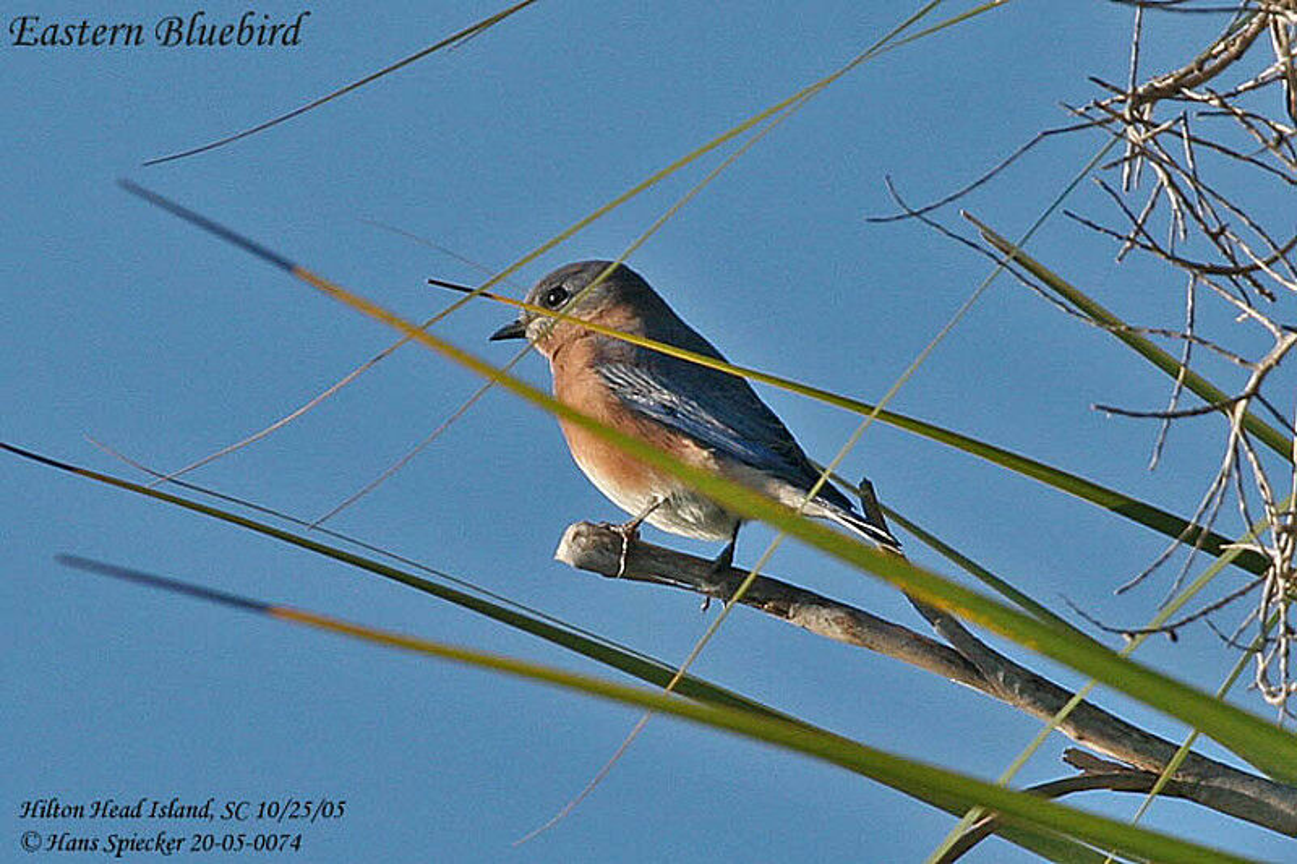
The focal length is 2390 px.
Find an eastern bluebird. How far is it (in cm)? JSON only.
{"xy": [667, 410], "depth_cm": 79.7}
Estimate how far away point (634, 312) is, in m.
0.904
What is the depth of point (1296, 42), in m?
0.573
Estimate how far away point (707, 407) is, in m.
0.799
